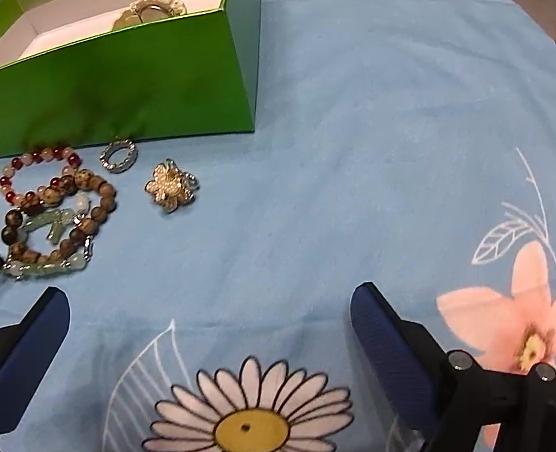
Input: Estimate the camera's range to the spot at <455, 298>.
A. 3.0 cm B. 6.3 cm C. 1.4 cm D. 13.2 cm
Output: D. 13.2 cm
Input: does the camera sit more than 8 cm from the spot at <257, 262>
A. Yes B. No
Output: A. Yes
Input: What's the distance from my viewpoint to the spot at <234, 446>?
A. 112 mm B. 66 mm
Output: A. 112 mm
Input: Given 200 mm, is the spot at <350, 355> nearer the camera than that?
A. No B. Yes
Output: B. Yes
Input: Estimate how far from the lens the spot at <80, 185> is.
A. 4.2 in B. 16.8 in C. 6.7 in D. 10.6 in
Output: C. 6.7 in
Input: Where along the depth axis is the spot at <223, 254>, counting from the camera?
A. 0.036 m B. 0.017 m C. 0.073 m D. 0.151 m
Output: D. 0.151 m
